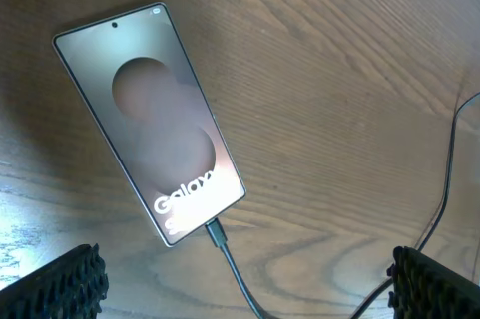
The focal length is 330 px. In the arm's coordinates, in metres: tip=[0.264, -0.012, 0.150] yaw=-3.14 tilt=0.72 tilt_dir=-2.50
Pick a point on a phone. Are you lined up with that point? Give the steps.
Phone: at (122, 53)
Spot straight below the gripper: (120, 186)
Gap right in the picture ≈ -0.001 m
Gap up in the picture ≈ 0.091 m
Picture right, in the arm's axes = (cos(yaw), sin(yaw)) = (cos(-3.14), sin(-3.14)) = (-1.000, -0.002)
Picture up, in the arm's axes = (-sin(yaw), cos(yaw)) = (0.002, -1.000)
Move = gap right × picture right + gap up × picture up = -0.001 × (-1.000, -0.002) + 0.091 × (0.002, -1.000) = (0.001, -0.091) m
New position = tip + move = (0.264, -0.012) + (0.001, -0.091) = (0.265, -0.103) m
Length of the move = √(0.001² + (-0.091)²) = 0.091 m
Lined up (within 0.02 m)? 0.091 ≥ 0.02, so no
